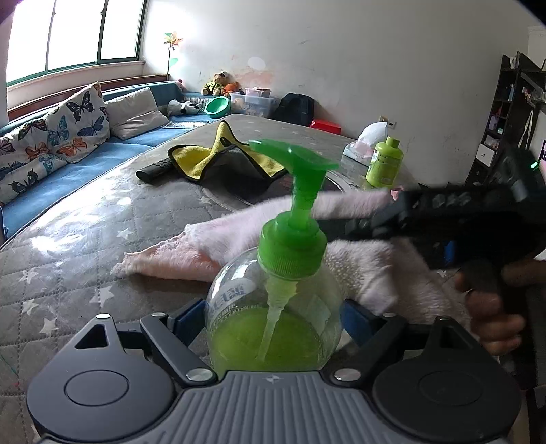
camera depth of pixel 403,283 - 14 cm
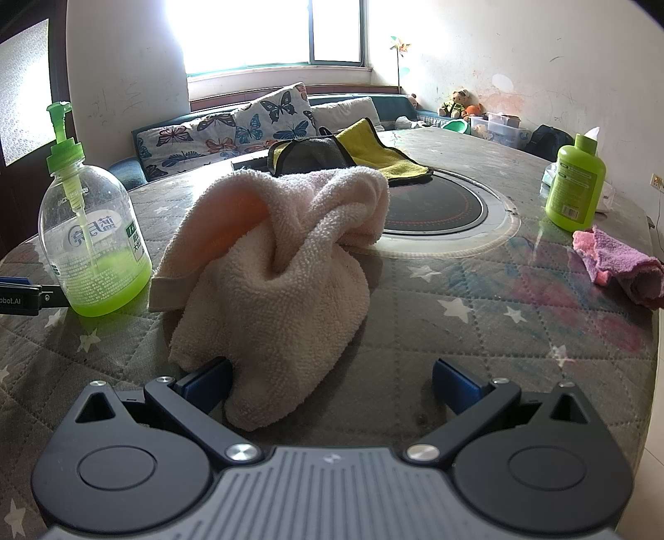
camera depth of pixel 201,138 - 156 cm
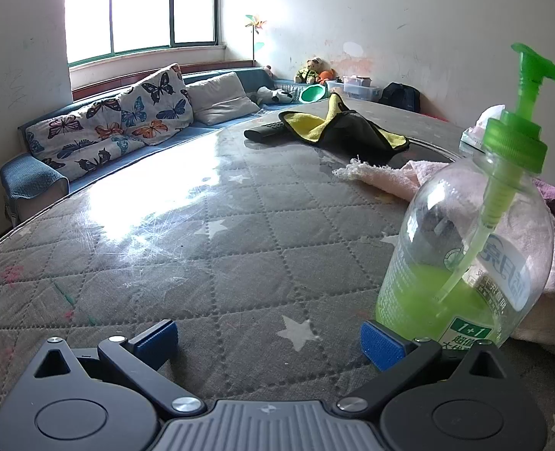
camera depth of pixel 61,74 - 119 cm
